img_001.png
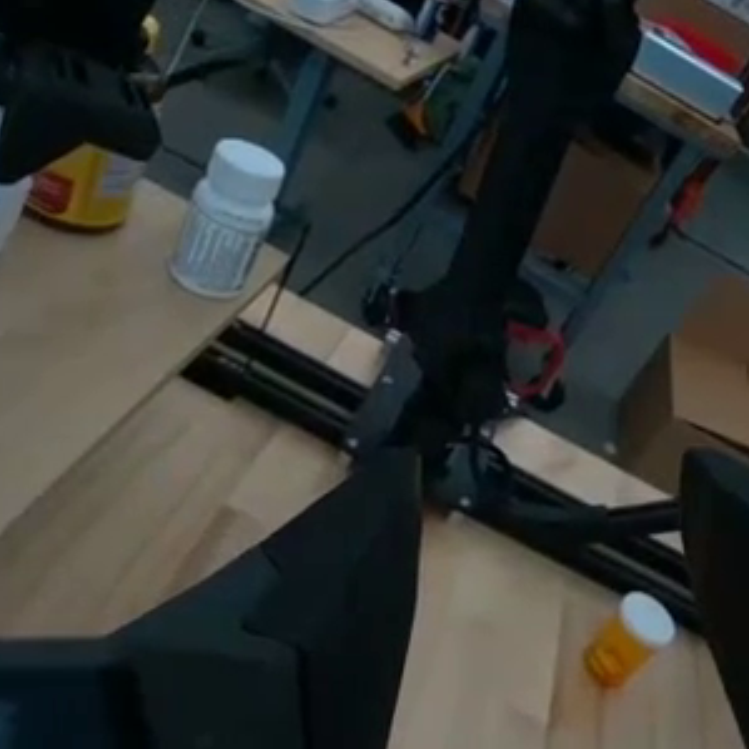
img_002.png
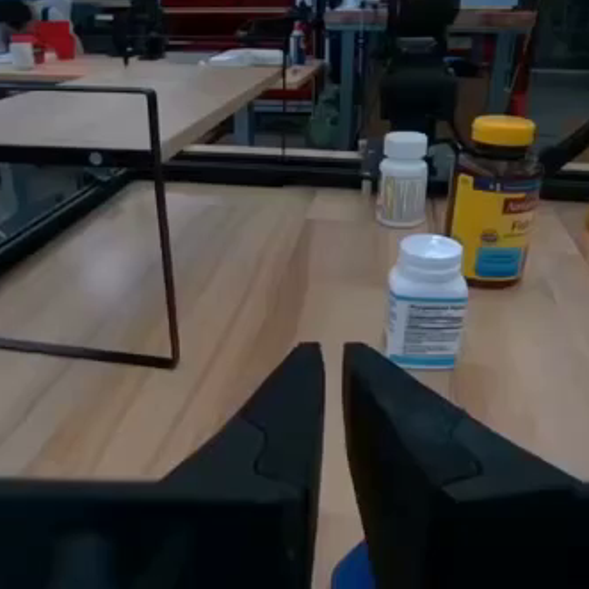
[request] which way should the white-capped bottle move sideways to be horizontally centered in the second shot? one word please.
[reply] Left
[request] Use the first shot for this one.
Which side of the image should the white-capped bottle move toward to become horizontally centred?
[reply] Right
